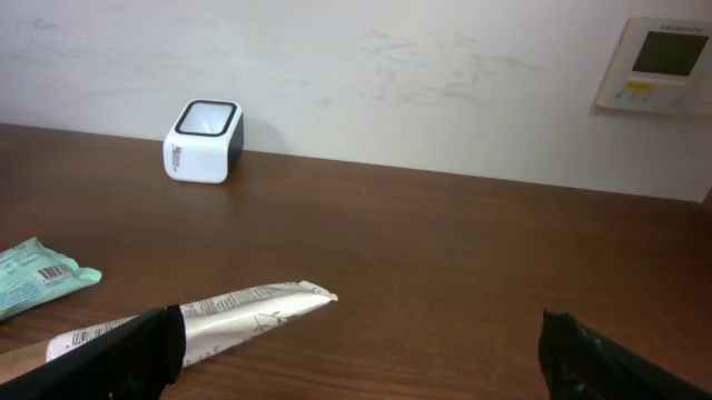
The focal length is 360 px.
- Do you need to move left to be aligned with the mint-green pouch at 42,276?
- yes
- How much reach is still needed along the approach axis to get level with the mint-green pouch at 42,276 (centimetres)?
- 17.2 cm
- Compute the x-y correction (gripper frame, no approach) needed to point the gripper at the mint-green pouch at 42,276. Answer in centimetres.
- left by 26.2 cm / down by 11.3 cm
